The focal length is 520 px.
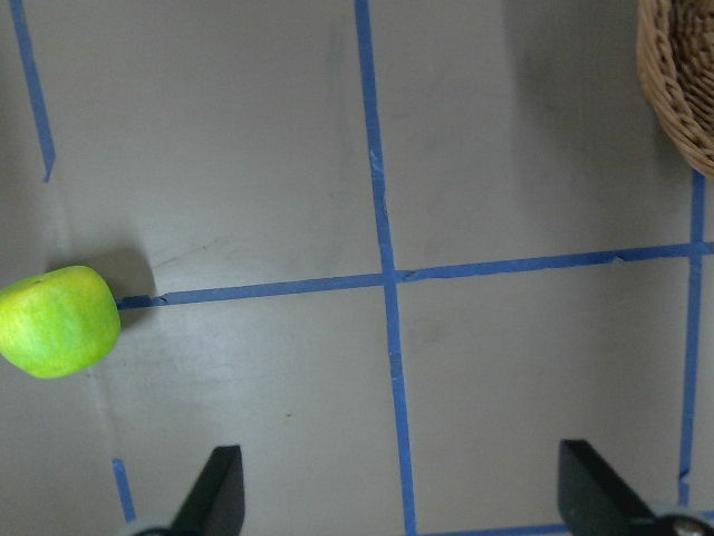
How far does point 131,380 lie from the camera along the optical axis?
427 millimetres

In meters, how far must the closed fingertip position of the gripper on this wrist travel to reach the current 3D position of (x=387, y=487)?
0.318

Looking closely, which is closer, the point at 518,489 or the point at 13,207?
the point at 13,207

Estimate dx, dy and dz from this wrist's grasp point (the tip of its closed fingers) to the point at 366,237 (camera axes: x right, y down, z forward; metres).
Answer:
(-0.006, -0.083, 0.234)

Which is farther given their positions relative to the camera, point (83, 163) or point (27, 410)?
point (27, 410)

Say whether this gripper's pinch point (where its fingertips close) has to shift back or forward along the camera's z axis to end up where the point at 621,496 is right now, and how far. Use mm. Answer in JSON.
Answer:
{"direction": "back", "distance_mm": 47}

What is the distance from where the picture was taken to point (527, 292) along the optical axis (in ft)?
1.331

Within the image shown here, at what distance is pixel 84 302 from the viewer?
0.366m

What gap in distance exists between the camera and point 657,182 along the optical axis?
0.384m

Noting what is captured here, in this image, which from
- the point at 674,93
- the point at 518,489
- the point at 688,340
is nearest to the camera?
the point at 674,93

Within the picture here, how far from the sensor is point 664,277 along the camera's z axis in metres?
0.402

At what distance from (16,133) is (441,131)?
1.020 ft

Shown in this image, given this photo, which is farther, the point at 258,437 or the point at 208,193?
the point at 258,437

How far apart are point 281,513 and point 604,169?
0.388 m

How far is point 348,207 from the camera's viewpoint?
1.278 ft

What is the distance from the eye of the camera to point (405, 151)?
1.243ft

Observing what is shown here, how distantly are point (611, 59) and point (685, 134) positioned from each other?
89 millimetres

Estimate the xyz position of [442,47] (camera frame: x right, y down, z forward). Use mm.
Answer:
(59, -155, 362)

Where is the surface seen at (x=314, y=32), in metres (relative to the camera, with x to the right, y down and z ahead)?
(-0.031, -0.165, 0.360)

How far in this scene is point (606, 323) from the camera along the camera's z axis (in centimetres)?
41.2

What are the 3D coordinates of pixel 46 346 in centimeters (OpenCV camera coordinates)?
(-21.6, 5.3, 35.7)

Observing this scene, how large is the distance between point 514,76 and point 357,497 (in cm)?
36.4

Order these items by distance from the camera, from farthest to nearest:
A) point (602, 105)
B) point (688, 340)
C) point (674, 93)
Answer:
point (688, 340) → point (602, 105) → point (674, 93)

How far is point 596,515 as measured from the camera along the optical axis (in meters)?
0.122

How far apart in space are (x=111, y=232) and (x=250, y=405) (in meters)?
0.177

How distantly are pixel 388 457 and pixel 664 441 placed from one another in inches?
9.23

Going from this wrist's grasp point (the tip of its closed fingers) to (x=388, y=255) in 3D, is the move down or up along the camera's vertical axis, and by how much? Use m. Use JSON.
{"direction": "up", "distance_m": 0.069}
